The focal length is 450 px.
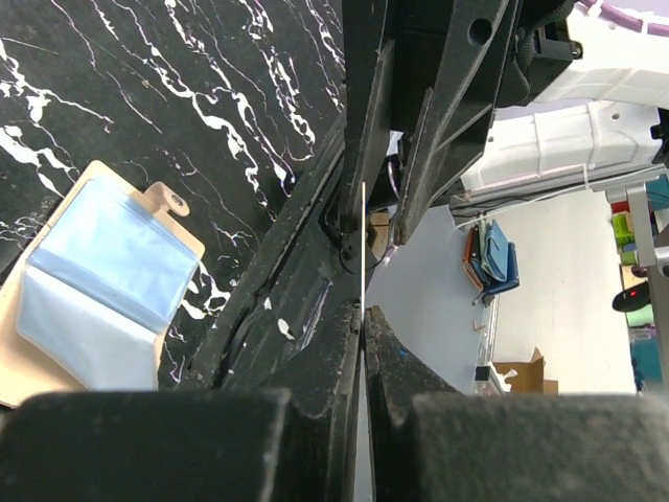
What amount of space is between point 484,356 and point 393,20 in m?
0.83

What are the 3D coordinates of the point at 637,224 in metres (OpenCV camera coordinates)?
(0.553, -0.049, 0.781)

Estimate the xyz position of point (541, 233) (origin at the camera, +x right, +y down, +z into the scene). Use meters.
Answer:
(1.305, -0.109, 2.742)

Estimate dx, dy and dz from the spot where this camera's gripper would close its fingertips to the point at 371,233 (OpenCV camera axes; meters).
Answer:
(0.041, -0.042, 0.449)

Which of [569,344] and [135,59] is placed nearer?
[135,59]

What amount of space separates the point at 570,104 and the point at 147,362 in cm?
46.9

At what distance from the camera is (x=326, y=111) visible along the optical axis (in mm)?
565

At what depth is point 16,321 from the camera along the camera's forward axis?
0.25m

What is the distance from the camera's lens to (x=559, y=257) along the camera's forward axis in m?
2.57

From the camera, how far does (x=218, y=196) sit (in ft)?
1.32

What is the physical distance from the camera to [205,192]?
0.39 metres

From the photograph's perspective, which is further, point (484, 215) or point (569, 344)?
point (569, 344)

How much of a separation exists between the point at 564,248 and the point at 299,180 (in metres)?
2.55

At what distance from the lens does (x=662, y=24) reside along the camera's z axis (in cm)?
30.4

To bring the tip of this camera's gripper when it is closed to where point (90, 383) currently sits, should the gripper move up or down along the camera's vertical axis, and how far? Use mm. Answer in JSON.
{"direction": "down", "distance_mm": 57}

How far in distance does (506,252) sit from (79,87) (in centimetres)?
79.0

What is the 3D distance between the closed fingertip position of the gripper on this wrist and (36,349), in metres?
0.21

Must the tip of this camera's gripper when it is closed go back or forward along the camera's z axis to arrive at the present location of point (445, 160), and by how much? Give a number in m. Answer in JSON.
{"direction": "forward", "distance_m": 0.050}

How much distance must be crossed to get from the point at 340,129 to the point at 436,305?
1.090ft

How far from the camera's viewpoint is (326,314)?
49.6cm

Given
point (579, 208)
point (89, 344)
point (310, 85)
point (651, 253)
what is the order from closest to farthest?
1. point (89, 344)
2. point (310, 85)
3. point (651, 253)
4. point (579, 208)

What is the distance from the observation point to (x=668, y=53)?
0.994 ft

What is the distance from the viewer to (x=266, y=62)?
0.48 metres

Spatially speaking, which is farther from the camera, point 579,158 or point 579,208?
point 579,208

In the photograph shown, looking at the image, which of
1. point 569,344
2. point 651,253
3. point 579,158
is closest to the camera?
point 579,158

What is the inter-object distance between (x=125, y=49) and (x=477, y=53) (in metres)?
0.29

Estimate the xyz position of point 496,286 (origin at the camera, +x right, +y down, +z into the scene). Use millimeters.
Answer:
(327, 70, 889)
